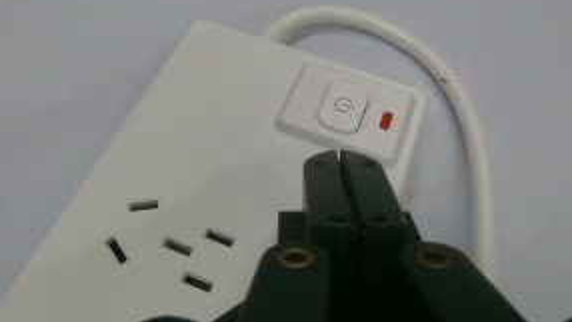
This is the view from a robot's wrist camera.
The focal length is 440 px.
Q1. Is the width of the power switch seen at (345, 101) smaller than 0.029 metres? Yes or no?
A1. Yes

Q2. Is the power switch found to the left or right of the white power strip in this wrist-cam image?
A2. Right

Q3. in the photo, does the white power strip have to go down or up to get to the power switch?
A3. Up

